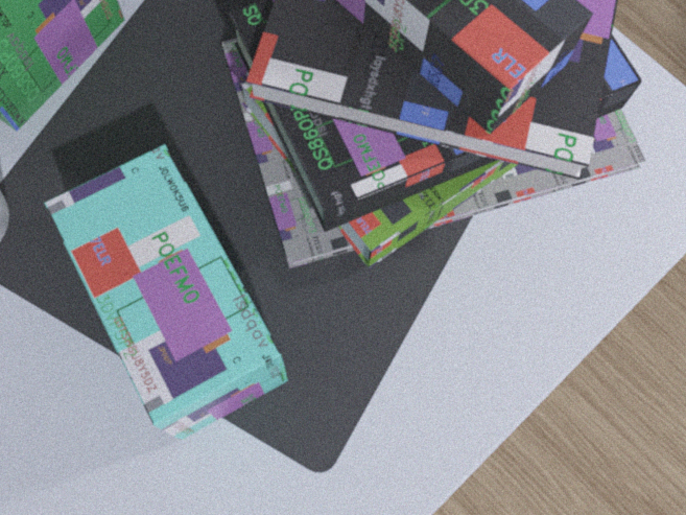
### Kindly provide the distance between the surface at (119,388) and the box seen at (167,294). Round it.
9 centimeters

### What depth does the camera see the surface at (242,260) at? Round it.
44 centimeters

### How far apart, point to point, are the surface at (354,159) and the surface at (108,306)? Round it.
14 centimeters

